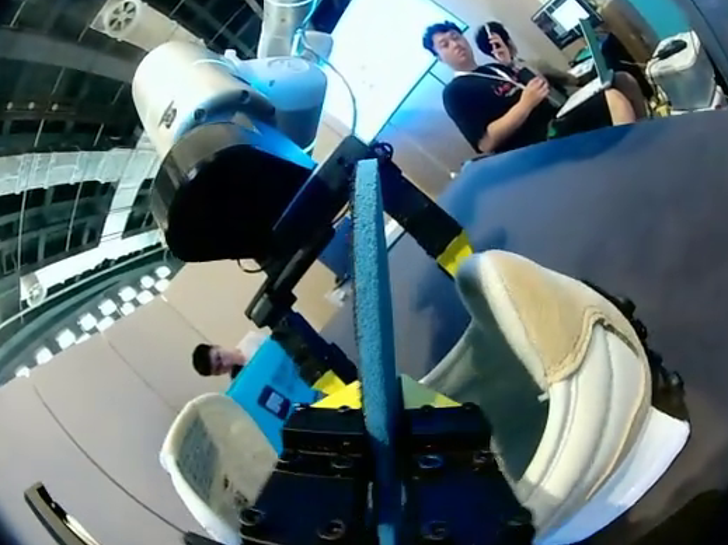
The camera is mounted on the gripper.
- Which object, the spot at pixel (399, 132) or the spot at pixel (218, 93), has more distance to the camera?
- The spot at pixel (399, 132).
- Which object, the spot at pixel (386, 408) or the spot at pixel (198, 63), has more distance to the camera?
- The spot at pixel (198, 63).
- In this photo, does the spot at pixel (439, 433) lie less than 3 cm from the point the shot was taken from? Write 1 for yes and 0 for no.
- 0
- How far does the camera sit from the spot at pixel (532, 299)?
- About 6.6 cm.
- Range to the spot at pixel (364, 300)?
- About 7.6 cm.
